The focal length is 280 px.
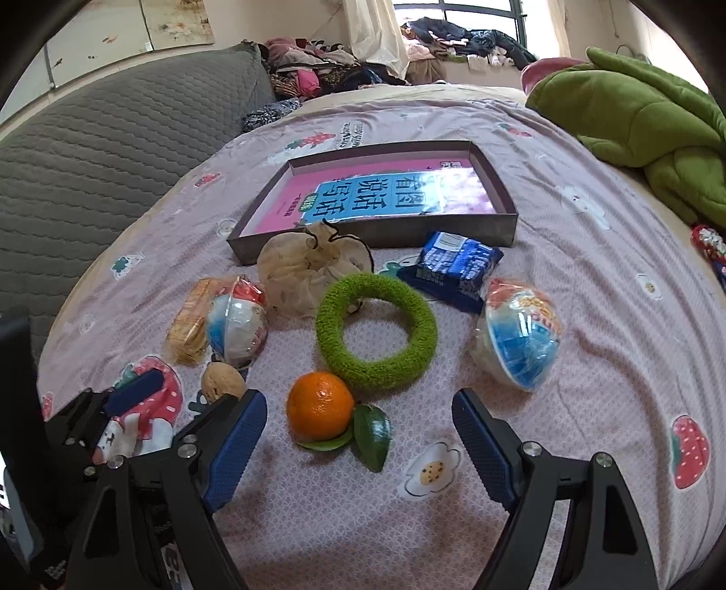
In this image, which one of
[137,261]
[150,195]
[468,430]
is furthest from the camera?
[150,195]

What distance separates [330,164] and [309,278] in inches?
11.66

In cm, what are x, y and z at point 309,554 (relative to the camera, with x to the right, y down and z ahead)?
(-2.6, 12.2, 10.3)

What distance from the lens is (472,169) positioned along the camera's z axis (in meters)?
0.324

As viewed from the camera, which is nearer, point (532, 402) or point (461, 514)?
point (461, 514)

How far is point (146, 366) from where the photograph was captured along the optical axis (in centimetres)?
20.9

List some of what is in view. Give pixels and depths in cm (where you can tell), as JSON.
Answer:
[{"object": "blue snack pack", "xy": [453, 267], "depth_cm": 18.4}, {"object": "grey quilted cushion", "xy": [99, 150]}, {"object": "green fuzzy ring", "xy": [376, 331]}]

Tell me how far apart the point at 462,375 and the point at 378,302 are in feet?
0.259

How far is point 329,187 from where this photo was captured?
35.8 centimetres

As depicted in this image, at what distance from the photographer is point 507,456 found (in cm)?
6.9

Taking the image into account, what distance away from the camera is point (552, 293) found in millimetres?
178

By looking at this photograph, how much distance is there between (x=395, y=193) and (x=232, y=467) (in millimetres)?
322

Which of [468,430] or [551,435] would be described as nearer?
[468,430]

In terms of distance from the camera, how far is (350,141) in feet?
1.564

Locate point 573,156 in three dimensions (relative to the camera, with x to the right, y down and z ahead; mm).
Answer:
(388, -292, 329)

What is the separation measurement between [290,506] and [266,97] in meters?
1.788

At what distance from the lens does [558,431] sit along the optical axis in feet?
0.387

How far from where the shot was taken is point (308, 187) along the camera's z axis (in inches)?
14.70
